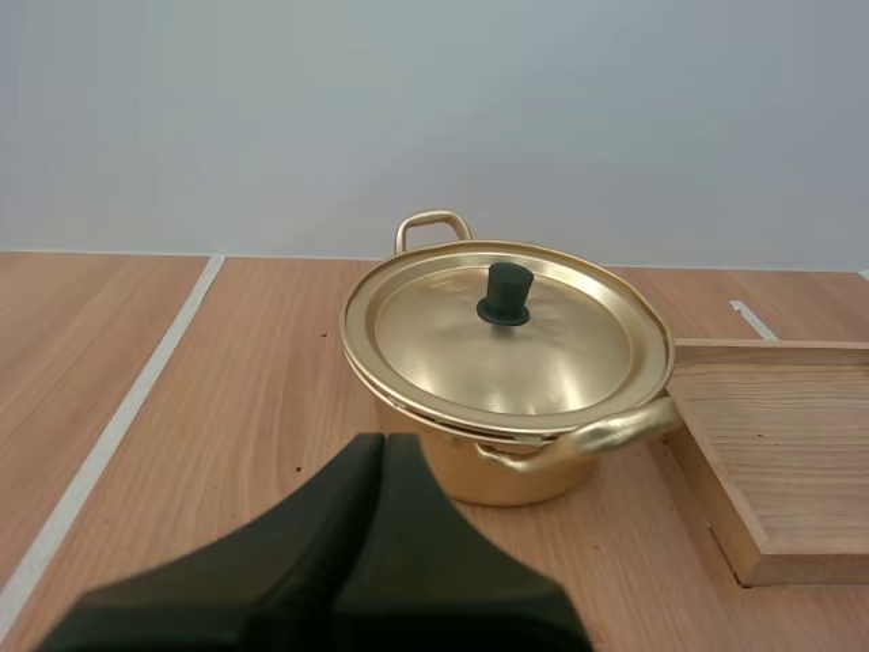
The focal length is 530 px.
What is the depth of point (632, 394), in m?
0.232
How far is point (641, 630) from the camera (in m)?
0.219
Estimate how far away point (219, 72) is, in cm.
38.4
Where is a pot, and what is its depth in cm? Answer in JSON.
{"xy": [508, 352], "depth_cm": 25.1}
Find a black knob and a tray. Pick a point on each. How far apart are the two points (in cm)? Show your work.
Black knob: at (503, 306), depth ≈ 26.4 cm
Tray: at (770, 451), depth ≈ 29.7 cm
Difference in the image plane ≈ 17.6 cm
Depth difference = 29.7 − 26.4 = 3.3 cm
Straight-line distance = √(difference in the image plane² + depth difference²) = √(17.6² + 3.3²) = 17.9 cm
